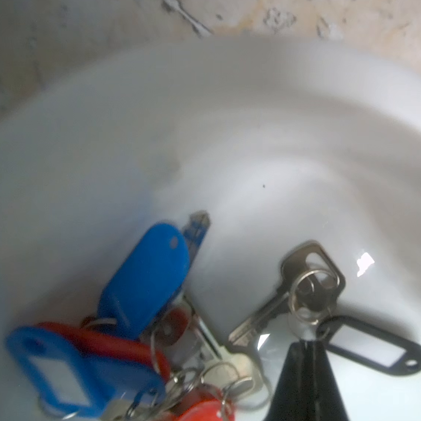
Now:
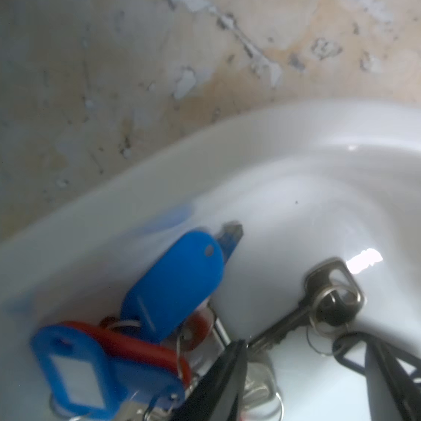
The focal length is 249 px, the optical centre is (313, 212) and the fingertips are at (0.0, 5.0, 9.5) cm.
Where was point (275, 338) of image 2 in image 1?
[256, 328]
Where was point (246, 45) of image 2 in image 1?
[195, 26]
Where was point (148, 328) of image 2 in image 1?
[123, 325]
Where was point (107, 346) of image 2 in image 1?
[83, 346]
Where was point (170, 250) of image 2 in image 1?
[139, 244]
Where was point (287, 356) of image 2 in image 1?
[271, 345]
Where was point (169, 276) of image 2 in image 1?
[139, 272]
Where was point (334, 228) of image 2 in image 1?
[308, 209]
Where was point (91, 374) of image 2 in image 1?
[71, 374]
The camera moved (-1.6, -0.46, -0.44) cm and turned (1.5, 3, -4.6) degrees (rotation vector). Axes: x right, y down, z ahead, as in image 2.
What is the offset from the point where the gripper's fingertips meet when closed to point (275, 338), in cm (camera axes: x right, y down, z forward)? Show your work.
Match in image 1: (256, 328)
Lens distortion: small
Without the rotation = (256, 328) rotated by (-1.5, -3, 4.6) degrees = (232, 332)
Shift in x = 232 - 275 = -43 px
Pixels from centre = 232 - 313 = -81 px
Depth = (focal length · move right - pixels from centre · move ahead) / shift = (249 · (-1.6) - (-81) · (-0.44)) / (-43) = (-398.4 - 35.64) / (-43) = -434.04 / (-43) = 10.1 cm
Right of the camera ≈ -1.5 cm
Down from the camera ≈ 4.8 cm
From the fingertips = (right, down, depth) - fingertips = (-1.5, 4.8, 10.1) - (0.0, 5.0, 9.5) = (-1.5, -0.2, 0.6) cm
Between the fingers? maybe
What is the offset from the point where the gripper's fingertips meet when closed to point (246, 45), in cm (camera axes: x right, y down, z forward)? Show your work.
Match in image 1: (195, 26)
Lens distortion: small
Without the rotation = (195, 26) rotated by (-1.5, -3, 4.6) degrees = (196, 22)
Shift in x = 196 - 246 = -50 px
Pixels from centre = 196 - 313 = -117 px
Depth = (focal length · move right - pixels from centre · move ahead) / shift = (249 · (-1.6) - (-117) · (-0.44)) / (-50) = (-398.4 - 51.48) / (-50) = -449.88 / (-50) = 9.0 cm
Right of the camera ≈ -2.4 cm
Down from the camera ≈ -5.7 cm
From the fingertips = (right, down, depth) - fingertips = (-2.4, -5.7, 9.0) - (0.0, 5.0, 9.5) = (-2.4, -10.7, -0.5) cm
Between the fingers? no
